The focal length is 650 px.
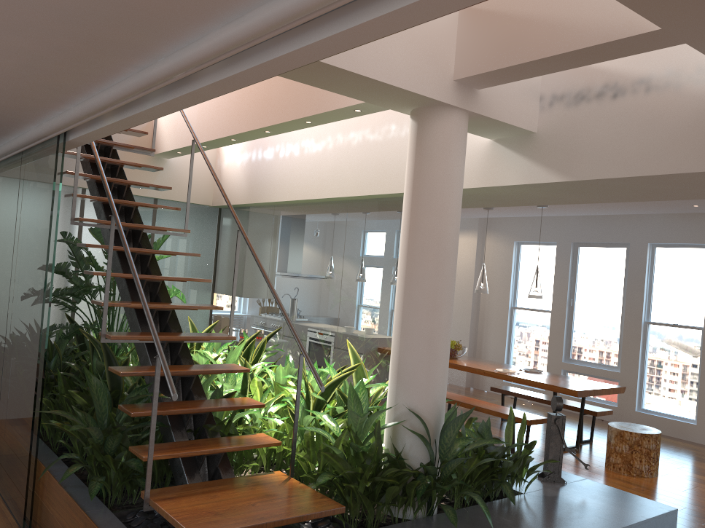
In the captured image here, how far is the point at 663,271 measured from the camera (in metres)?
8.16

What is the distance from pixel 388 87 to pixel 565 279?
6.58 metres

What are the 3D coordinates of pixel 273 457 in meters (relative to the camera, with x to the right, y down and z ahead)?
(-0.48, 1.16, 3.86)

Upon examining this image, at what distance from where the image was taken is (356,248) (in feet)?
17.9

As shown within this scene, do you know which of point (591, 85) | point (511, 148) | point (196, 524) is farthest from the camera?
point (511, 148)

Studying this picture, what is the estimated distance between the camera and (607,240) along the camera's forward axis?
8642 mm

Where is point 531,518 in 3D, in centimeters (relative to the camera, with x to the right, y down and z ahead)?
(99, 140, 357)

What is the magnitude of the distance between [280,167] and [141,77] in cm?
379

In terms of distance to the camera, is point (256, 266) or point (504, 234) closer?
point (256, 266)

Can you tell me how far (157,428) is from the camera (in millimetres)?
3618

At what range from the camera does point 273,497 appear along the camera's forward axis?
3.09m

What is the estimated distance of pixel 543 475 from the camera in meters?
4.34

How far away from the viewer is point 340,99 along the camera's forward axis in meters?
4.24

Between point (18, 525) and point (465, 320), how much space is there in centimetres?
756

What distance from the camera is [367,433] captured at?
11.5ft

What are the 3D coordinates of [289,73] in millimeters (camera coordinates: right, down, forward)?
(-305, -925, 3141)

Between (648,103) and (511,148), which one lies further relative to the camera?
(511,148)

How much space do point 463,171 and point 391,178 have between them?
139 cm

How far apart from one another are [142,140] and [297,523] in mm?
4783

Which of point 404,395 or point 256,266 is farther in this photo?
point 256,266

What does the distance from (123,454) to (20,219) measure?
196 cm

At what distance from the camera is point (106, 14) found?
194 cm

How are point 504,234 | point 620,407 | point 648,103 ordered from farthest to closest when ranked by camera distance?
point 504,234, point 620,407, point 648,103
